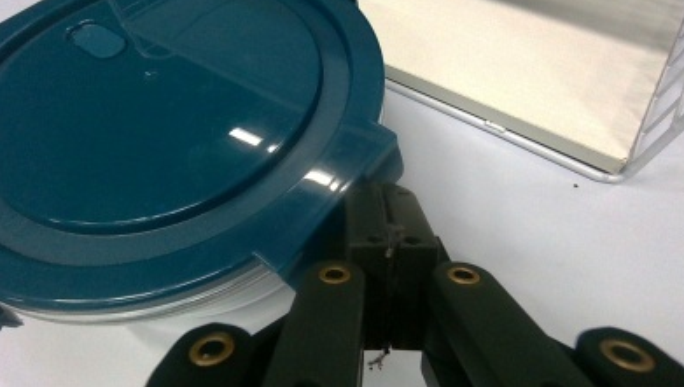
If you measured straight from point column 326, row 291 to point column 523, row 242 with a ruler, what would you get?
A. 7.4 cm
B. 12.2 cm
B
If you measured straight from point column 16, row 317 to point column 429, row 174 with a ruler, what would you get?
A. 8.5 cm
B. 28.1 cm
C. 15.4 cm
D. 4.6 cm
C
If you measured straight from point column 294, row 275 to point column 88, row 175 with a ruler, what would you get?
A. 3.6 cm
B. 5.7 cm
B
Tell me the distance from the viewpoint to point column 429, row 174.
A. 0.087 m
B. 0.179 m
B
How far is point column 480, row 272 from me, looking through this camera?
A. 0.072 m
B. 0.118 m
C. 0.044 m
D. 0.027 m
A
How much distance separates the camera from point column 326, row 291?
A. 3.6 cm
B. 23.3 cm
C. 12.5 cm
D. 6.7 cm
D
